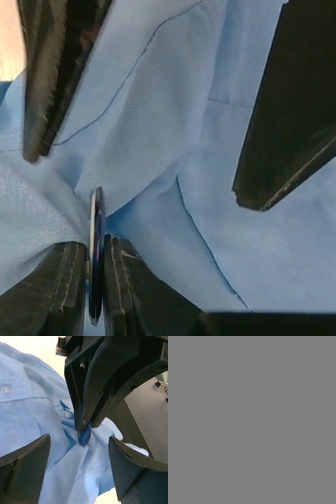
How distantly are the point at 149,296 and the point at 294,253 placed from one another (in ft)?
0.605

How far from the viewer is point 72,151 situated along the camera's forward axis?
0.198 m

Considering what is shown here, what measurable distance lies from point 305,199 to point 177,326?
0.671 feet

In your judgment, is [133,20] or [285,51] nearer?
[285,51]

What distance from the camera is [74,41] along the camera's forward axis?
0.088 meters

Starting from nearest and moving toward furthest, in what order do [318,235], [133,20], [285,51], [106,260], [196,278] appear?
[106,260]
[285,51]
[133,20]
[196,278]
[318,235]

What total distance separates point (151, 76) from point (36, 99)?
10.9cm

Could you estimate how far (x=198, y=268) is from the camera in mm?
247

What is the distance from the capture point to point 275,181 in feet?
0.435

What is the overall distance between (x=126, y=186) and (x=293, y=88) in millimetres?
74

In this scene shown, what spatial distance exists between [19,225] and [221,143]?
14.5 cm

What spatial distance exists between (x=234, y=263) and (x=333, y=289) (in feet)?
0.178

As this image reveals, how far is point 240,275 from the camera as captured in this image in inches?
10.00

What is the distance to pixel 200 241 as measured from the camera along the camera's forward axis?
0.828 feet

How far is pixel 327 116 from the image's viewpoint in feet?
0.400

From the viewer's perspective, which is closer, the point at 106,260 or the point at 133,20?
the point at 106,260

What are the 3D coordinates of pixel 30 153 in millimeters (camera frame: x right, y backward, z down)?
(-32, -106, -4)

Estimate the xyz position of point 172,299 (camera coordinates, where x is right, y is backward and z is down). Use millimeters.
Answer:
(1, -91, 26)

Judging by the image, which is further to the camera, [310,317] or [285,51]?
[285,51]

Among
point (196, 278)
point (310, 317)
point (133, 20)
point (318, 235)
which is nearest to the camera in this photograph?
point (310, 317)

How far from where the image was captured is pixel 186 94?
0.687 feet

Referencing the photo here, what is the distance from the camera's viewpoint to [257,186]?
13.7 cm

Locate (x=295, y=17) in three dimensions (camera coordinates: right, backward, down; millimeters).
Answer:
(36, -140, -43)
